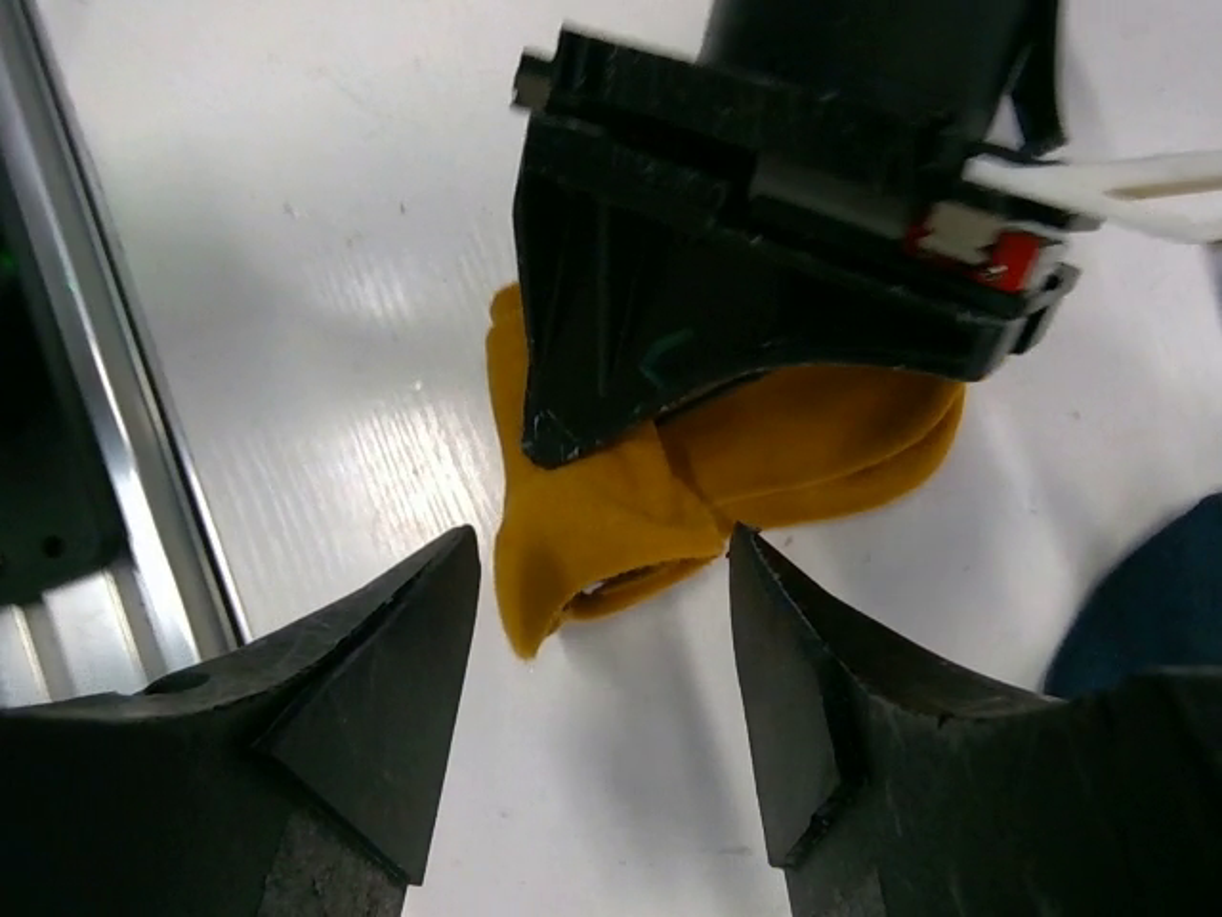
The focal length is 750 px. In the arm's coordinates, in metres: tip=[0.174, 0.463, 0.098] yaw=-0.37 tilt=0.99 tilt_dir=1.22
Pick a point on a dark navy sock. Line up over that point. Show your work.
Dark navy sock: pixel (1152, 616)
Where the gripper would land: (607, 546)
Offset right in the picture: about 0.159 m
Offset up in the picture: about -0.021 m
Picture right, in the arm's axes = (cos(yaw), sin(yaw)) = (cos(-0.37), sin(-0.37)) = (0.932, -0.362)
Picture up, in the arm's axes = (-sin(yaw), cos(yaw)) = (0.362, 0.932)
Move = offset right * picture right + offset up * picture up = 0.159 * (0.932, -0.362) + (-0.021) * (0.362, 0.932) = (0.141, -0.077) m
Target = tip + move = (0.174, 0.463) + (0.141, -0.077) = (0.315, 0.386) m
Length of the move = sqrt(0.141^2 + (-0.077)^2) = 0.161 m
Already lined up (within 0.02 m)? 0.161 >= 0.02, so no
